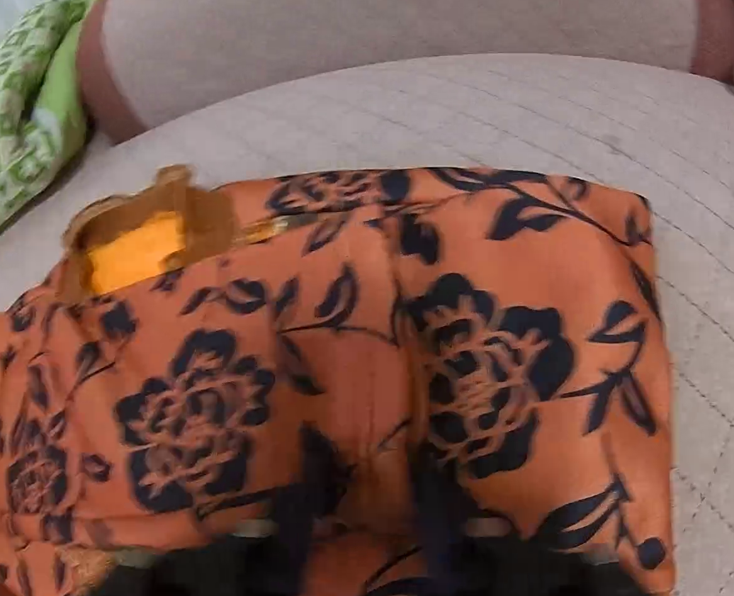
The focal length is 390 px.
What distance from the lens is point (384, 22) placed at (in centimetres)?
28.2

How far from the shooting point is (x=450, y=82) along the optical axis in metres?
0.29

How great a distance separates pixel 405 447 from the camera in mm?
114

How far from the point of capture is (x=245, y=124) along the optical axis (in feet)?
1.05

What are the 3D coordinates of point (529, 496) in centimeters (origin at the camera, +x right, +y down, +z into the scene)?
(5.3, 6.2, 10.4)

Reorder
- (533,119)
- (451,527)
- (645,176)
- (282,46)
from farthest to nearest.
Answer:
(282,46) > (533,119) > (645,176) > (451,527)

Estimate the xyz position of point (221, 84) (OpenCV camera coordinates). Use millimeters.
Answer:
(-144, -223, 331)

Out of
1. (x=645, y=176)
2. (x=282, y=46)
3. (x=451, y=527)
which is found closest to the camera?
(x=451, y=527)

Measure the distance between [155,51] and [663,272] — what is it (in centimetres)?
47.6

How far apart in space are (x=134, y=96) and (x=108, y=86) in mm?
47

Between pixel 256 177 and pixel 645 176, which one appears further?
pixel 256 177

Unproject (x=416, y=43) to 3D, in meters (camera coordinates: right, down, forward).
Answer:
(0.045, -0.234, 0.294)

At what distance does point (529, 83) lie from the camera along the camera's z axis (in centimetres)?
27.7

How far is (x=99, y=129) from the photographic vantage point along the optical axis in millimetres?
374

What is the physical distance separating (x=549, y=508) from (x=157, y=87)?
0.48 metres

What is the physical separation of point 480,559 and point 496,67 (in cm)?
36.8

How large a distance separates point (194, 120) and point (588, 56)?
416 mm

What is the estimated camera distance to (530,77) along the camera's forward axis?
0.925 feet

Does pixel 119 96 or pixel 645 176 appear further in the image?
pixel 119 96

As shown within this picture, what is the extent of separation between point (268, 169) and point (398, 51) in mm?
168

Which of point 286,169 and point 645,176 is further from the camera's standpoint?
point 286,169

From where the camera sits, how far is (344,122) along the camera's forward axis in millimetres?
285

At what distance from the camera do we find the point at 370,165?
24.7cm
